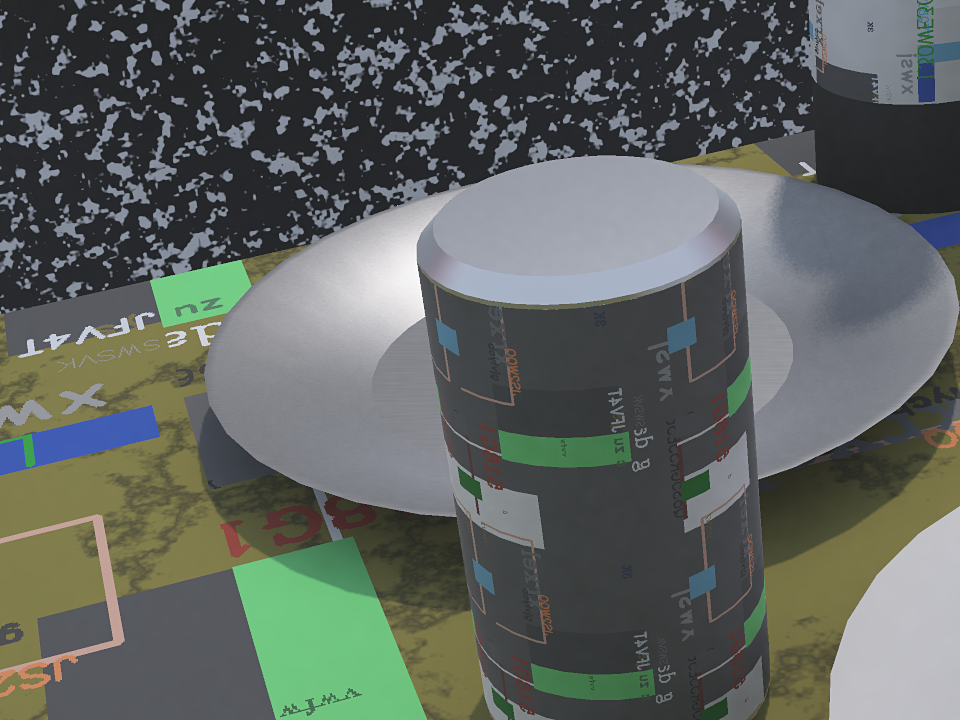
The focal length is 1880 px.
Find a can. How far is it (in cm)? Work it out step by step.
Location: (601, 439)
Edges: (447, 452), (754, 432)
Span in pixels = sqrt((754 - 447)**2 + (452 - 432)**2) = 308 px
Physical span ~ 6.4 cm
Distance from the camera = focal length * physical span / span in pixels = 1880 * 6.4 / 308 = 39.1 cm
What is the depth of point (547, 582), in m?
0.385
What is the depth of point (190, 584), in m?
0.498
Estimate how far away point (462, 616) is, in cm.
47.0
